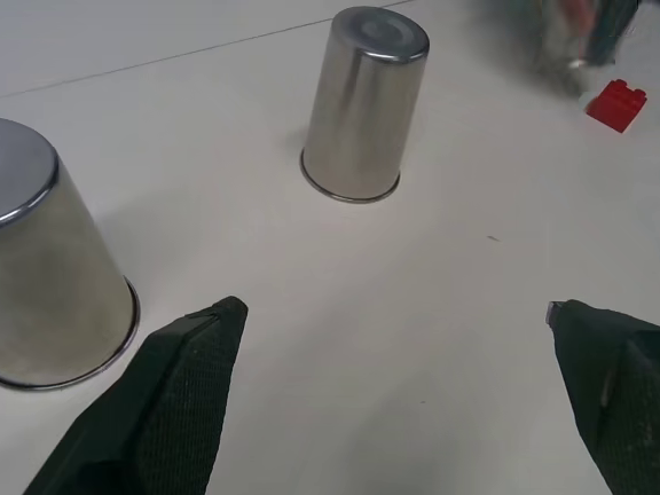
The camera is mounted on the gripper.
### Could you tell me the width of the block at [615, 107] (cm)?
It measures about 3.2 cm.

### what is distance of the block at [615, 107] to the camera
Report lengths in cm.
That's 34.6 cm.

